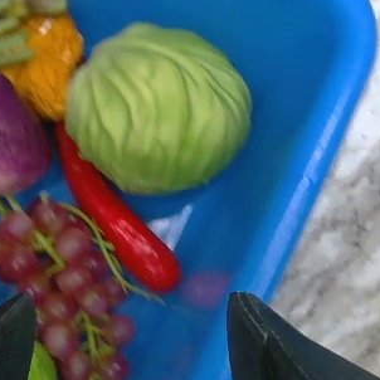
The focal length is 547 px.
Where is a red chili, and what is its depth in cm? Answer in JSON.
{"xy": [116, 224], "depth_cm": 31.3}
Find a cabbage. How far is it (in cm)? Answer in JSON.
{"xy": [160, 105], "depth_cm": 25.7}
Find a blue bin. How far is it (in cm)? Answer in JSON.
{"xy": [317, 117], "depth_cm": 23.1}
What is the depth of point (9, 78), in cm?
32.1
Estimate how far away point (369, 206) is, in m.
0.357
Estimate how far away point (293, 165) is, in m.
0.228
